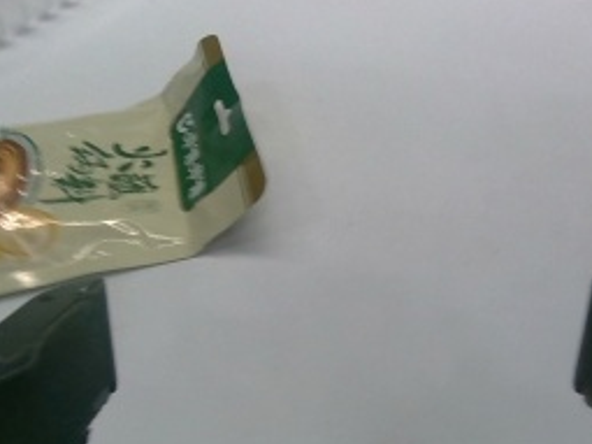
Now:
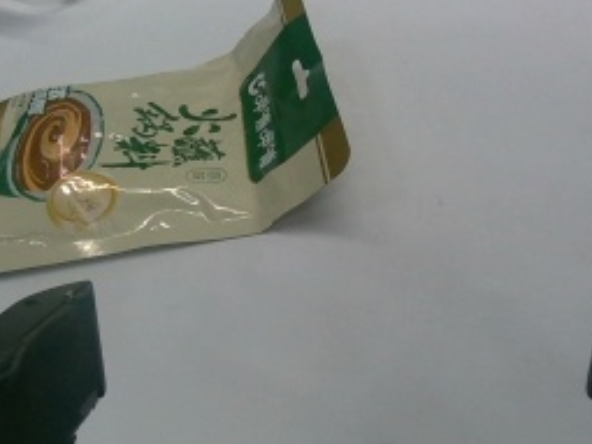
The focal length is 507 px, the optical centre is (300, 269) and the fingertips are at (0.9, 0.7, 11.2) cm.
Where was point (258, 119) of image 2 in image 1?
[187, 154]
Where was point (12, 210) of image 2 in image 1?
out of view
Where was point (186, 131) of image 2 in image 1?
[121, 167]
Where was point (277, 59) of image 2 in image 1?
[202, 100]
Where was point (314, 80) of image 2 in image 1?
[234, 118]
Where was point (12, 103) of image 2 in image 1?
out of view
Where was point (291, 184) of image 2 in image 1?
[218, 212]
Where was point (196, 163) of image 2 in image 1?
[131, 196]
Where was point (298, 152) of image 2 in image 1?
[223, 182]
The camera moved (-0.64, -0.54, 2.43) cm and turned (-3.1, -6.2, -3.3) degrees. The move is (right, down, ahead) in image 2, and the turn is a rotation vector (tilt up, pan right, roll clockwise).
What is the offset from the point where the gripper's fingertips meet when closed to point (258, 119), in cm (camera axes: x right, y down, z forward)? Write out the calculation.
Same point in image 1: (187, 154)
Lens distortion: small
Corrected for the turn = (187, 154) rotated by (3.1, 6.2, 3.3) degrees = (250, 122)
Disparity in x = 250 - 258 = -8 px, too small to triangulate
Depth: about 23.2 cm
Right of the camera = (x - centre x) * depth / focal length = (258 - 300) * 23.2 / 507 = -1.9 cm
Down from the camera = (y - centre y) * depth / focal length = (119 - 269) * 23.2 / 507 = -6.9 cm
From the fingertips = (right, down, depth) - fingertips = (-1.9, -6.9, 23.2) - (0.9, 0.7, 11.2) = (-2.8, -7.6, 12.0) cm
Between the fingers? no
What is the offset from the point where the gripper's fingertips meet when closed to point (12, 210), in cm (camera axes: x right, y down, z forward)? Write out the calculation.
Same point in image 1: out of view, so can't triangulate
Depth: about 21.0 cm
Right of the camera: about -12.1 cm
Down from the camera: about -2.5 cm
From the fingertips = (right, down, depth) - fingertips = (-12.1, -2.5, 21.0) - (0.9, 0.7, 11.2) = (-13.0, -3.2, 9.8) cm
Between the fingers? no
